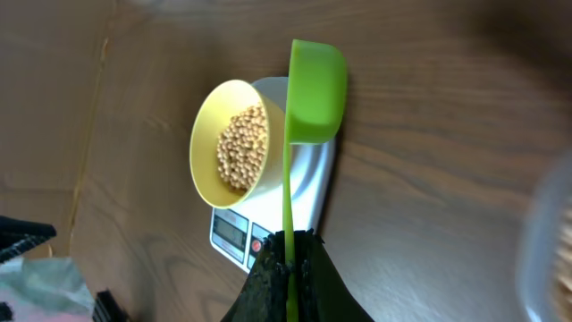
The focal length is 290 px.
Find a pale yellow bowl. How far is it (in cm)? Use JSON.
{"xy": [235, 95], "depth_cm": 28.9}
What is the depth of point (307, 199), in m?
0.275
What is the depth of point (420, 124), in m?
0.235
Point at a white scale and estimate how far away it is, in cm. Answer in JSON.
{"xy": [243, 224], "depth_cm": 33.4}
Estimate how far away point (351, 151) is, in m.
0.275
